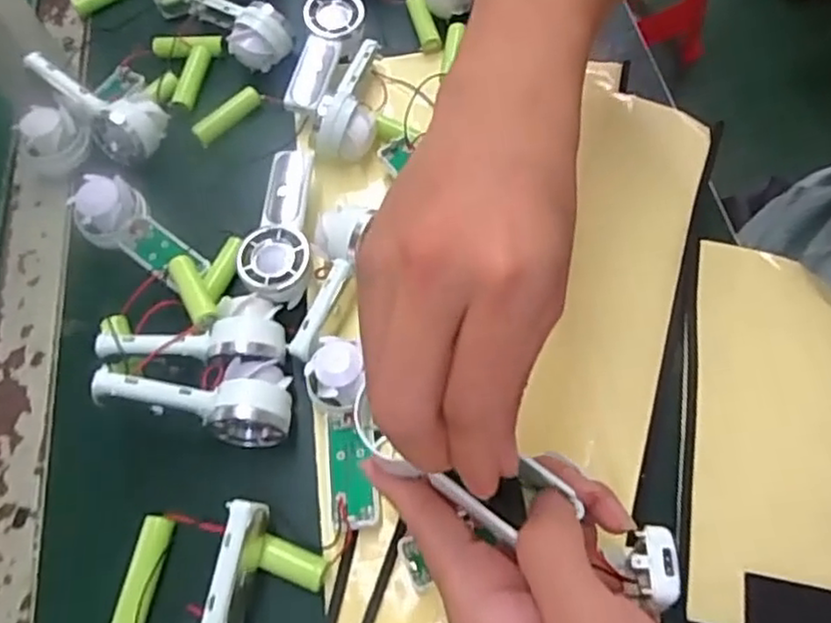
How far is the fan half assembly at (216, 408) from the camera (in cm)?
33.8
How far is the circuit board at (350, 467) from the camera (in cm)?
33.6
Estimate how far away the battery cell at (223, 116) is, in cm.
45.9
